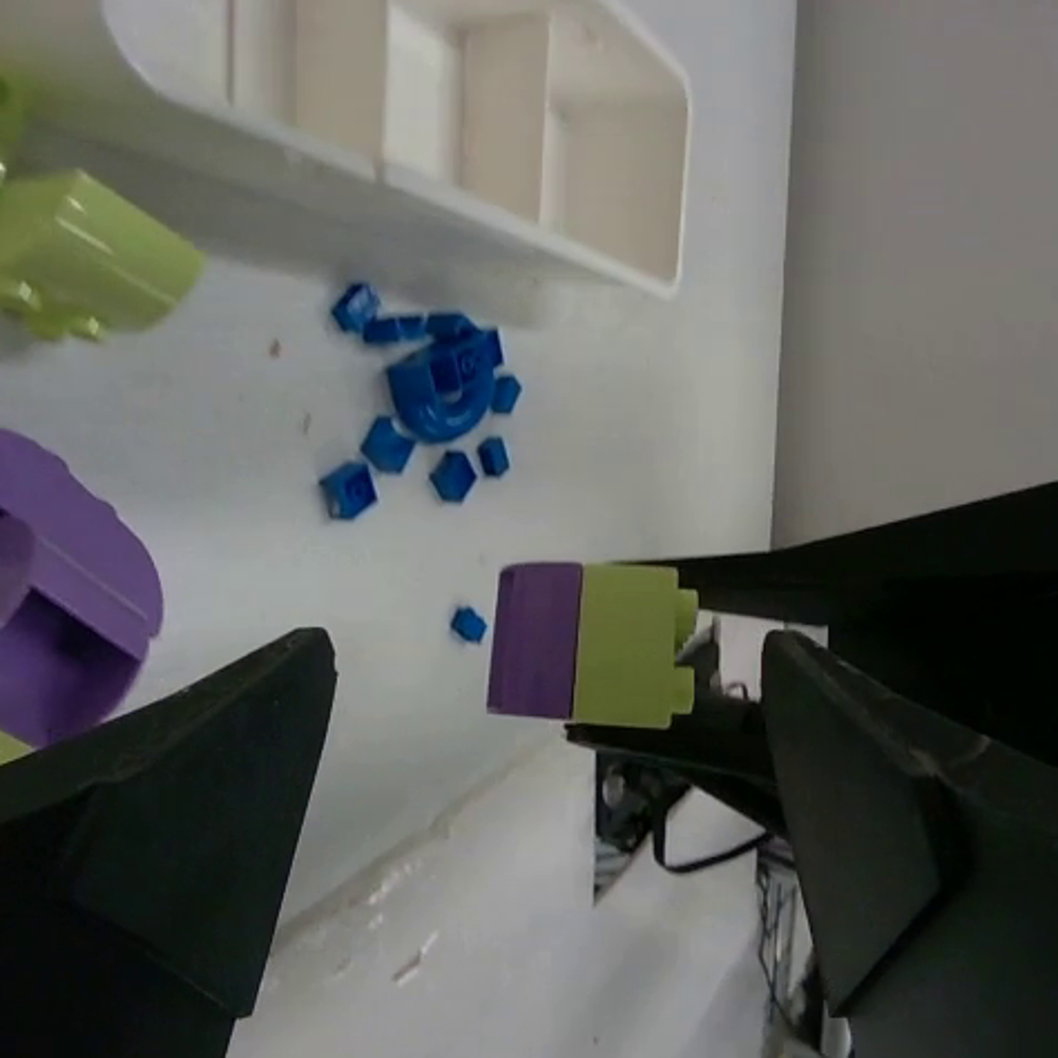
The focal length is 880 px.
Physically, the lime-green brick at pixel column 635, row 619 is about 3 centimetres in length.
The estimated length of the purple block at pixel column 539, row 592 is 3 centimetres.
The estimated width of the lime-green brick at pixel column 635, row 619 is 2 centimetres.
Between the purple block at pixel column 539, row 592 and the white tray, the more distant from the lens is the white tray.
